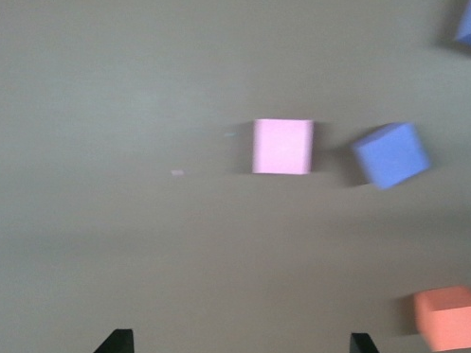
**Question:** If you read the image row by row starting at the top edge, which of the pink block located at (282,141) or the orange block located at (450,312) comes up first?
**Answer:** The pink block

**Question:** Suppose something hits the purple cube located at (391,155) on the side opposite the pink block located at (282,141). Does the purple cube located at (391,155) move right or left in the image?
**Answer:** Left

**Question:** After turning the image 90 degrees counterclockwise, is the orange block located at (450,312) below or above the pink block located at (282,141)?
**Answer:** Above

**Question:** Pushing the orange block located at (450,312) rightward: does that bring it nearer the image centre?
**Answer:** No

